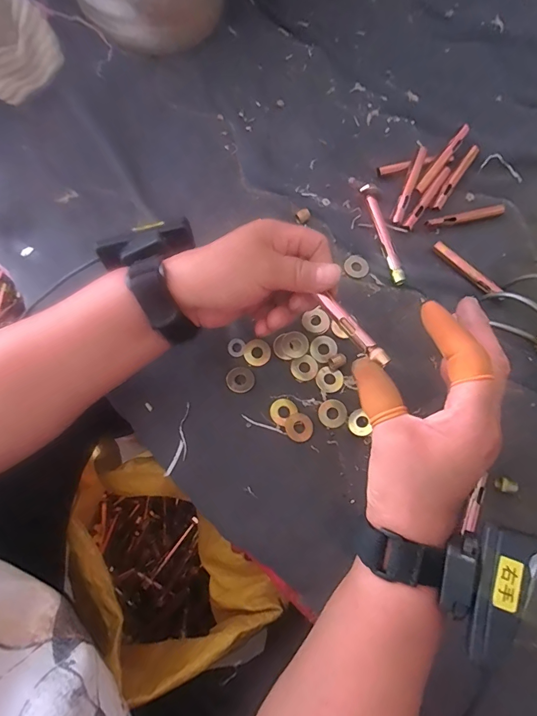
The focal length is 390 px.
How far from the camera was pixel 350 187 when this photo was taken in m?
0.405

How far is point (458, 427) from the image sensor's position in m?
0.213

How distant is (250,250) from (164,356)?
0.142 m

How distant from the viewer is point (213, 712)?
406 mm

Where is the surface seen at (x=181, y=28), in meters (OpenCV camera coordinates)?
(-0.094, -0.360, 0.424)

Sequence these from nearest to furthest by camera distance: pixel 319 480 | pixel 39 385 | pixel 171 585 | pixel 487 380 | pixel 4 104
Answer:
pixel 487 380 < pixel 39 385 < pixel 319 480 < pixel 4 104 < pixel 171 585

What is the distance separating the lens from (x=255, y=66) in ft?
1.455

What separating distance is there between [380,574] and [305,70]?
507mm

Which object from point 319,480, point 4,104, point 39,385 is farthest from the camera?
point 4,104

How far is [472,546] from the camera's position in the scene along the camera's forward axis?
212mm

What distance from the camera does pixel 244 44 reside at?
0.448m

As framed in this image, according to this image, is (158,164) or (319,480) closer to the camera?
(319,480)

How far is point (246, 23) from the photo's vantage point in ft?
1.494

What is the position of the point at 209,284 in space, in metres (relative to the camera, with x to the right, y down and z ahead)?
(-0.039, -0.048, 0.255)

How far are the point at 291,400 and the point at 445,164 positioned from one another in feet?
0.975

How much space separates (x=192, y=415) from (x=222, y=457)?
4.3 centimetres

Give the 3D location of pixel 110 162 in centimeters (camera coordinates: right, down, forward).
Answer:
(-16.2, -20.0, 39.8)

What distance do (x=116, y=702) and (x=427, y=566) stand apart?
0.225 m

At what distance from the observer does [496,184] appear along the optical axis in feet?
1.354

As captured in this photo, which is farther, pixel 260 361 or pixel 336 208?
pixel 336 208

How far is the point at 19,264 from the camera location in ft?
1.248

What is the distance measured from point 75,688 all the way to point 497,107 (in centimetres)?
64.0

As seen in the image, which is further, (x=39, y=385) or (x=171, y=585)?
(x=171, y=585)
